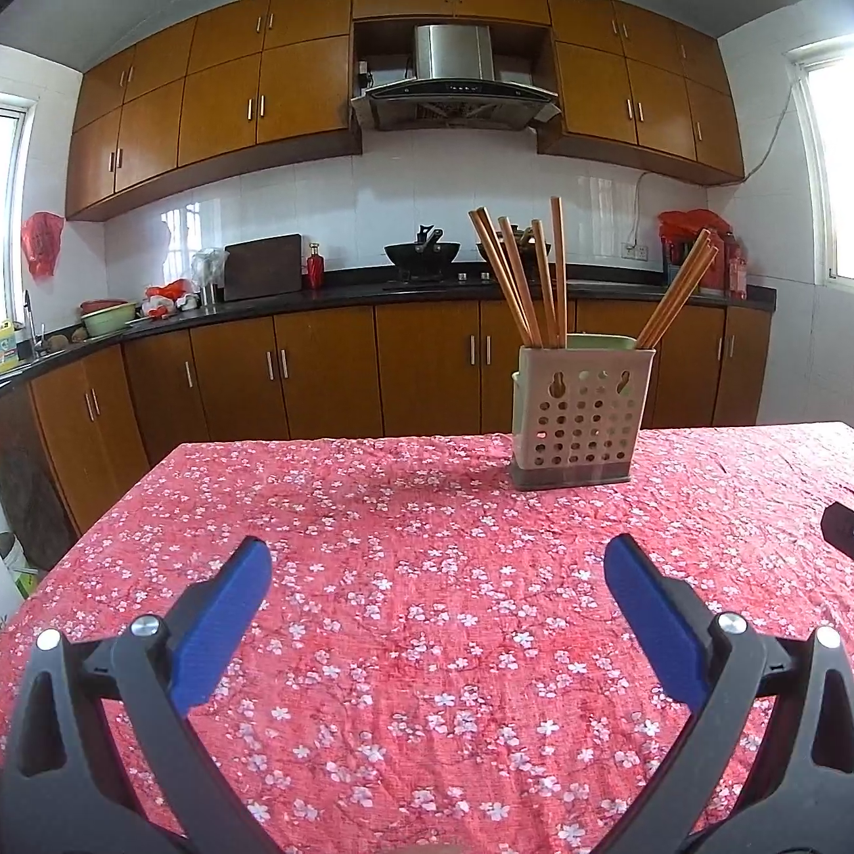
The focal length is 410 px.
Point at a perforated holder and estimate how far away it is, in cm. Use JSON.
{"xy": [577, 399], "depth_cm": 36.0}
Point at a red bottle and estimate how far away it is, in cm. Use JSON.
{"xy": [314, 265], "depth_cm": 176.7}
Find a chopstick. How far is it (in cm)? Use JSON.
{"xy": [563, 286], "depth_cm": 29.4}
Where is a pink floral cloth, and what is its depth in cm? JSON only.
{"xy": [439, 671], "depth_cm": 20.8}
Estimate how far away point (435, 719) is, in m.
0.176
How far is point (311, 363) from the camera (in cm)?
145.3
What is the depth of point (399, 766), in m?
0.148
